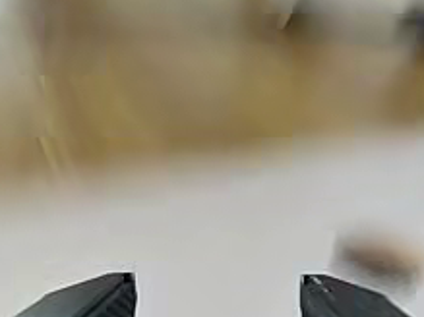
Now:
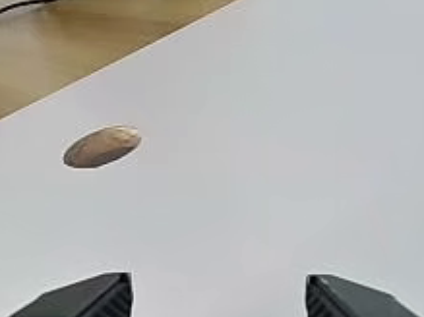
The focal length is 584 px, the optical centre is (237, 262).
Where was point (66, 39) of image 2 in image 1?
[305, 98]
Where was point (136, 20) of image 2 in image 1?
[380, 103]
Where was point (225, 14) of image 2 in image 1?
out of view
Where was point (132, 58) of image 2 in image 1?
[386, 154]
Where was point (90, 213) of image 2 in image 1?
out of view
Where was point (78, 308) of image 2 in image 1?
on the gripper
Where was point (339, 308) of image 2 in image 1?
on the gripper
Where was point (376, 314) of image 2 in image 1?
on the gripper
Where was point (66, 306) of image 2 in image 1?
on the gripper
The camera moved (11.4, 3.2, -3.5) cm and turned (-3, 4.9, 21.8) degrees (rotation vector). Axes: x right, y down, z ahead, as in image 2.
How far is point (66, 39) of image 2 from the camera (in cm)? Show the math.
Match in image 1: (305, 98)
Lens distortion: small
With the camera's turn undone = (305, 98) rotated by (3, -4.9, -21.8) degrees = (184, 61)
Disparity in x = 184 − 66 = 118 px
Pixels from centre = 184 − 237 = -53 px
Depth = (focal length × move right − pixels from centre × move ahead) / disparity = (584 × 11.4 − (-53) × (-3.5)) / 118 = (6657.6 − 185.5) / 118 = 6472.1 / 118 = 54.8 cm
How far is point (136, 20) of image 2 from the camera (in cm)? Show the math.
Match in image 1: (380, 103)
Lens distortion: small
With the camera's turn undone = (380, 103) rotated by (3, -4.9, -21.8) degrees = (256, 40)
Disparity in x = 256 − 136 = 120 px
Pixels from centre = 256 − 237 = 19 px
Depth = (focal length × move right − pixels from centre × move ahead) / disparity = (584 × 11.4 − 19 × (-3.5)) / 120 = (6657.6 − (-66.5)) / 120 = 6724.1 / 120 = 56.0 cm
